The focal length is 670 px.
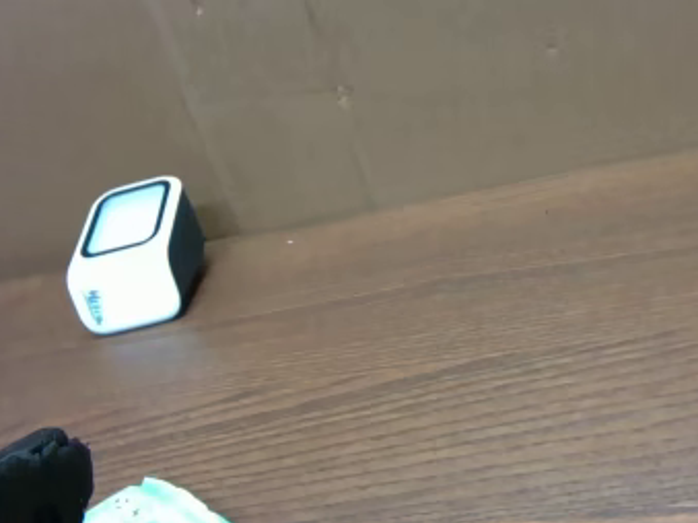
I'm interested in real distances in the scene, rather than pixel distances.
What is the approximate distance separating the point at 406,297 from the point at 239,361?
0.419ft

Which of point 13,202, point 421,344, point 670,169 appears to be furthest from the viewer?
point 13,202

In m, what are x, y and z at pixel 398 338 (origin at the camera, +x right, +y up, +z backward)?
(0.035, -0.052, -0.455)

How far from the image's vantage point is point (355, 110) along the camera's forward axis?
2.021 ft

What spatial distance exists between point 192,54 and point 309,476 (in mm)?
417

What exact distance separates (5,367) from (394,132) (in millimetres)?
392

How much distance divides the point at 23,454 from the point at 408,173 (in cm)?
56.6

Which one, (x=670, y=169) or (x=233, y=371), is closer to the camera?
(x=233, y=371)

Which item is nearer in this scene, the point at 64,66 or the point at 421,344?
the point at 421,344

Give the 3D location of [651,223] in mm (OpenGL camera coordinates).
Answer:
(227, 28, -475)

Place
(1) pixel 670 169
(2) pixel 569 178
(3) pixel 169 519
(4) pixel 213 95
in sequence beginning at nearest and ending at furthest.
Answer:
(3) pixel 169 519, (1) pixel 670 169, (2) pixel 569 178, (4) pixel 213 95

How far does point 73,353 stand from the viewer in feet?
1.94

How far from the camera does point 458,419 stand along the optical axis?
0.37m

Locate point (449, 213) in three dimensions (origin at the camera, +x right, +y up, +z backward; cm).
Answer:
(9.3, 4.4, -59.8)

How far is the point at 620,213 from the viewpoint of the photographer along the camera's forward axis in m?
0.50

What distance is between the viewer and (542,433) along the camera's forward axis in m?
0.34

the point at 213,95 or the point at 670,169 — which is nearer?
the point at 670,169

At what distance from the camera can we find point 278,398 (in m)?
0.44

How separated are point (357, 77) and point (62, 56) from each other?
0.29 metres

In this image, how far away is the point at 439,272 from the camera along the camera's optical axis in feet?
1.68

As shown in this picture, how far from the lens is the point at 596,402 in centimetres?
34.3

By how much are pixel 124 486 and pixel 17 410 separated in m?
0.17

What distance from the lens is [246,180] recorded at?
26.82 inches
